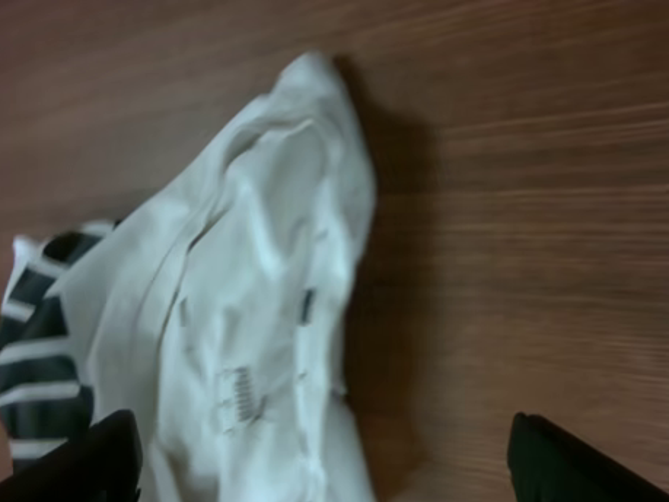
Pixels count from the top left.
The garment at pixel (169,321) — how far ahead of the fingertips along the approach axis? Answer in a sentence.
Ignoring sideways offset, the garment at pixel (169,321) is ahead of the fingertips along the gripper's pointing direction by 11.2 centimetres.
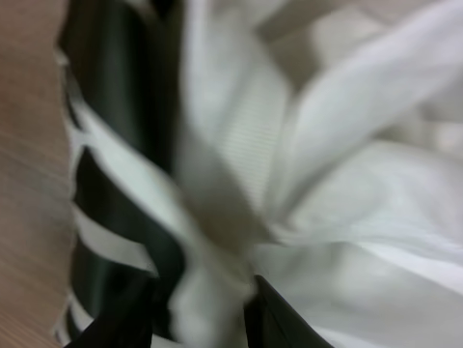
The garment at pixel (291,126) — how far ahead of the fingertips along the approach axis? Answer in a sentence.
Ignoring sideways offset, the garment at pixel (291,126) is ahead of the fingertips along the gripper's pointing direction by 4.3 centimetres.
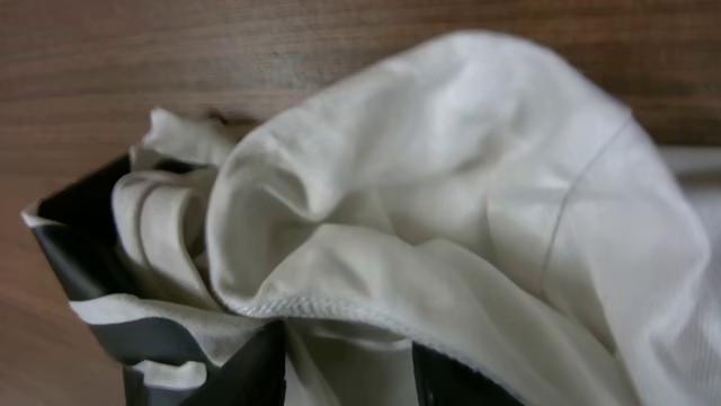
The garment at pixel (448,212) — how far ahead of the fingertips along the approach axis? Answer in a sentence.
Ignoring sideways offset, the garment at pixel (448,212) is ahead of the fingertips along the gripper's pointing direction by 2.7 centimetres.
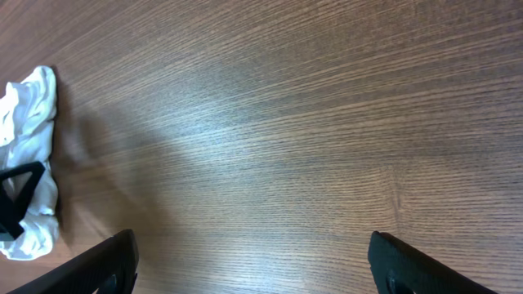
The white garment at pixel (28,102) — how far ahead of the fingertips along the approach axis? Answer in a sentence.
Ignoring sideways offset, the white garment at pixel (28,102) is ahead of the fingertips along the gripper's pointing direction by 23.9 centimetres.
